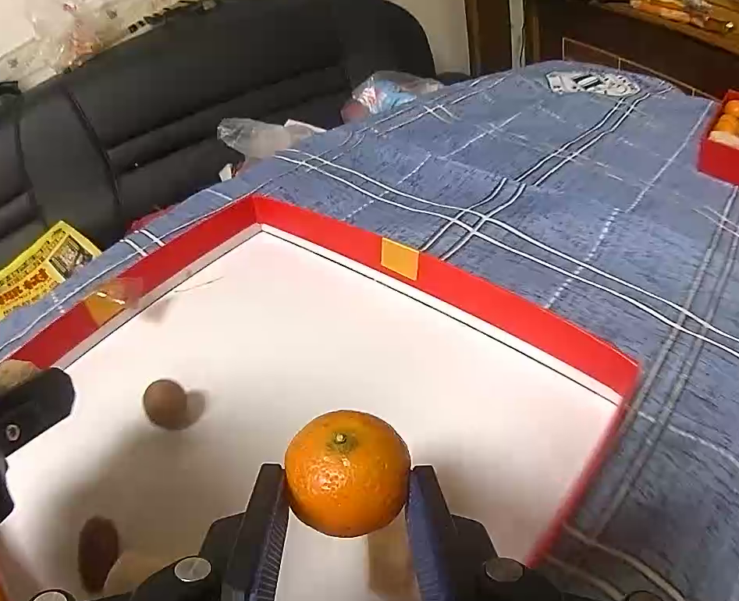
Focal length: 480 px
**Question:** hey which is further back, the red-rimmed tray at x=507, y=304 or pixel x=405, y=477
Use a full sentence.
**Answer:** Of the red-rimmed tray at x=507, y=304 and pixel x=405, y=477, the one farther from the camera is the red-rimmed tray at x=507, y=304.

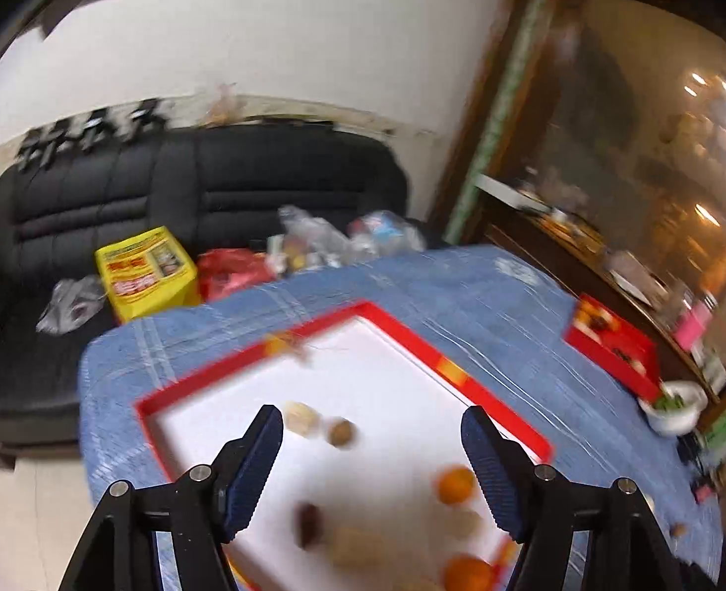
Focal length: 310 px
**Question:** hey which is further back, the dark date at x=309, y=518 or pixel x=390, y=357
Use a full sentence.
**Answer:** Of the dark date at x=309, y=518 and pixel x=390, y=357, the one farther from the camera is pixel x=390, y=357.

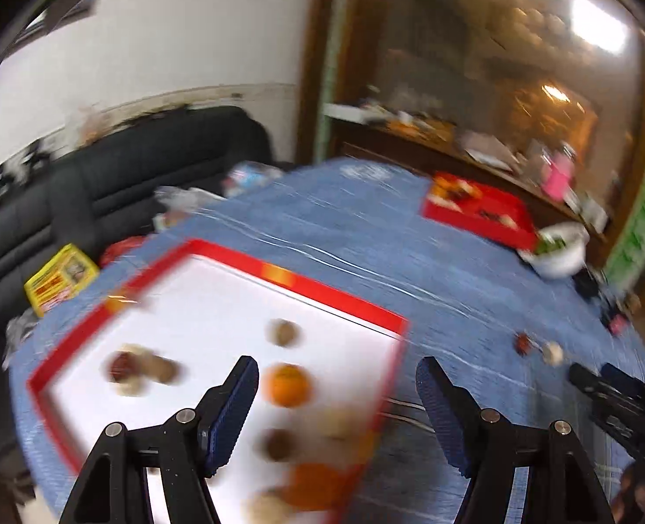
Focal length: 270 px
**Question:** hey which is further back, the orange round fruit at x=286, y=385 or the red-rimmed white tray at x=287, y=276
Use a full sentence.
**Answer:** Of the orange round fruit at x=286, y=385 and the red-rimmed white tray at x=287, y=276, the one farther from the camera is the red-rimmed white tray.

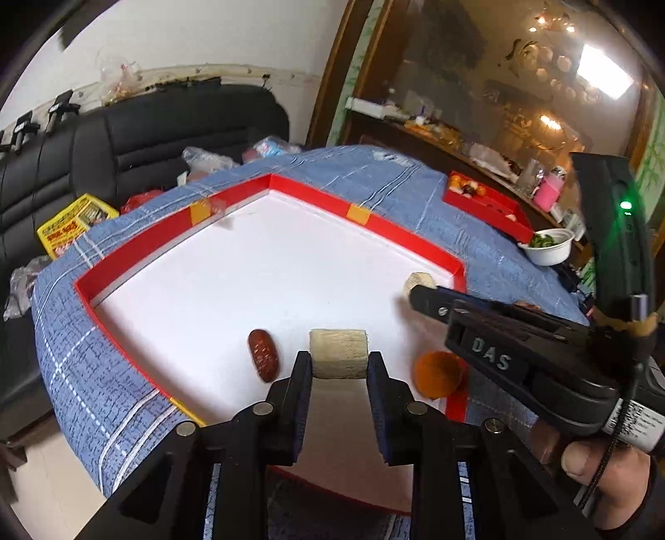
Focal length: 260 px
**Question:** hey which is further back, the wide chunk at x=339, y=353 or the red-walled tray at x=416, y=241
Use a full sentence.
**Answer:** Of the wide chunk at x=339, y=353 and the red-walled tray at x=416, y=241, the one farther from the camera is the red-walled tray.

